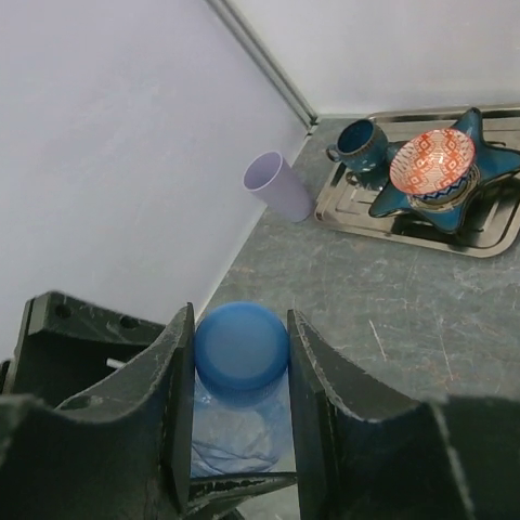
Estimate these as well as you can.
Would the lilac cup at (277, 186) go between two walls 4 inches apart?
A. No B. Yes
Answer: B
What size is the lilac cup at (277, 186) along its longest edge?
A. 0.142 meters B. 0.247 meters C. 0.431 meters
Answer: A
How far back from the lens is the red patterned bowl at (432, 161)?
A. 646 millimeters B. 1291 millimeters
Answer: A
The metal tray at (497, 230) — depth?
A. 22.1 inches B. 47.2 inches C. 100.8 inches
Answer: A
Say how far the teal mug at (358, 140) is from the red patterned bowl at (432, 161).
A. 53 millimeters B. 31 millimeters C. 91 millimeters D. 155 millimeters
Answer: D
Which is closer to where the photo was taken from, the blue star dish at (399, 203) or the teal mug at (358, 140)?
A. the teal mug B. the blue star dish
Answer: B
